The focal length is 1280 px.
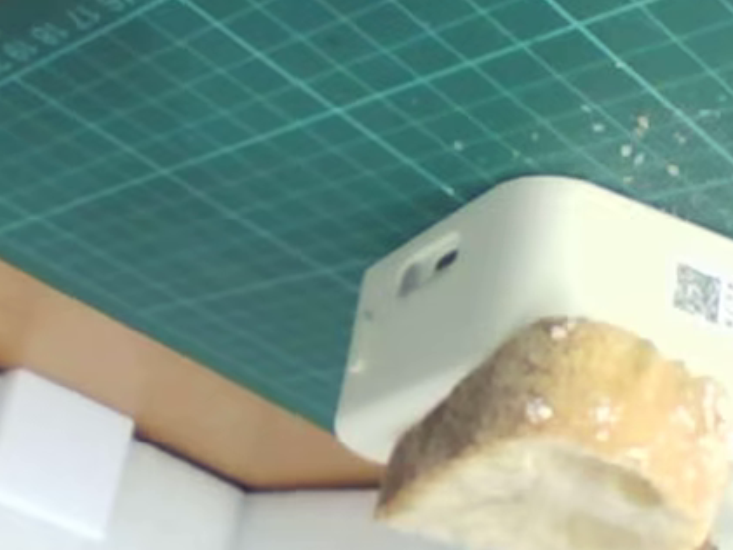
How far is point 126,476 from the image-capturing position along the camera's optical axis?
66.1 cm

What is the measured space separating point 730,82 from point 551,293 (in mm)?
66

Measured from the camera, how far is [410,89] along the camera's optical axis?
1.091ft

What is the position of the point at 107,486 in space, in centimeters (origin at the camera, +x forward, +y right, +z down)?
(63.9, -12.7, 10.5)

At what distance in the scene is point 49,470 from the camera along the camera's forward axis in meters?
0.616

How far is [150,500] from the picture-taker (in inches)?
26.43

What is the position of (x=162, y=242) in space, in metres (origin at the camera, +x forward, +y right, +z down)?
(0.439, -0.067, -0.011)

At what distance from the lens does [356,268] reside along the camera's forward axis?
432mm

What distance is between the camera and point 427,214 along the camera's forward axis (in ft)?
1.274

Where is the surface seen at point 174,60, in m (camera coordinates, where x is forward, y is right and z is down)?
(0.337, -0.049, -0.056)

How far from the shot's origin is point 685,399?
30.2 cm

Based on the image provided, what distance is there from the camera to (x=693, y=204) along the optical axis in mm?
357

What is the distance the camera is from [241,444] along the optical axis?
25.53 inches
